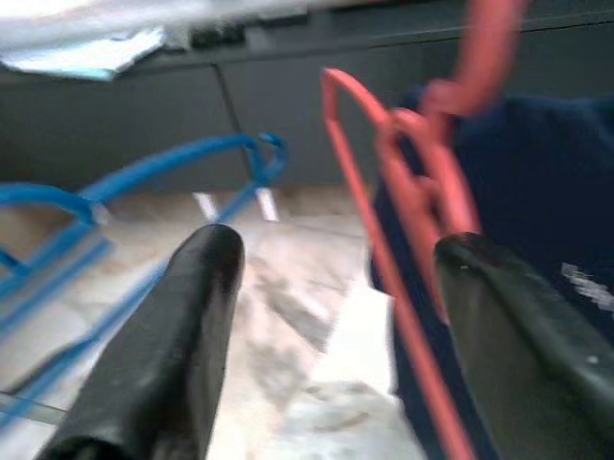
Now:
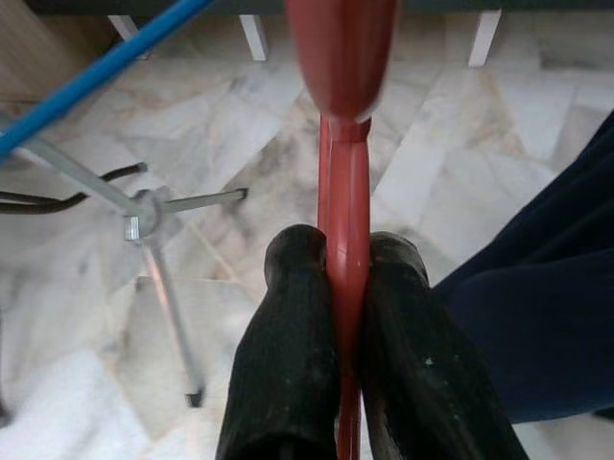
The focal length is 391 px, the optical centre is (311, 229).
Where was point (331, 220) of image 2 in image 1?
moved
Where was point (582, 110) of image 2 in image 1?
hidden
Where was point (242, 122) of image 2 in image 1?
hidden
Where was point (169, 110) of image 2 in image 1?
[128, 274]
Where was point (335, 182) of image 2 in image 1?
moved
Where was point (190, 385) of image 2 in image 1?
out of view
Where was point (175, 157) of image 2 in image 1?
hidden
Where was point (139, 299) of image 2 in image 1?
out of view
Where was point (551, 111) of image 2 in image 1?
hidden
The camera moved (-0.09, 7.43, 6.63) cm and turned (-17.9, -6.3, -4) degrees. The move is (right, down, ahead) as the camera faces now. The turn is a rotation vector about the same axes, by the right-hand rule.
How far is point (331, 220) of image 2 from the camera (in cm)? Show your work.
Same point in image 1: it moved, so can't triangulate
Depth ≈ 7.9 cm
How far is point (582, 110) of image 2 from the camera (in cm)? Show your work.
Same point in image 1: hidden, so can't triangulate
Depth ≈ 83.6 cm
